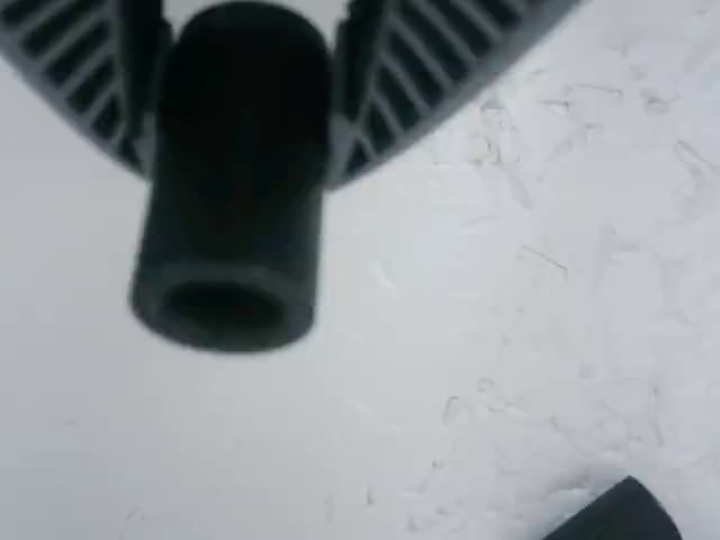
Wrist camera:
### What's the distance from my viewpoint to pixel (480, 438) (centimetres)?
23.9 centimetres

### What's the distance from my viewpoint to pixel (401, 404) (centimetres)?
24.1 centimetres

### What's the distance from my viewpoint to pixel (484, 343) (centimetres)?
24.2 centimetres

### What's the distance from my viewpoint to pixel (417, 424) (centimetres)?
24.1 centimetres

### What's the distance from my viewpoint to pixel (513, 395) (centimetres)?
24.0 centimetres

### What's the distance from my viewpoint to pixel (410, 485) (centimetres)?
23.8 centimetres

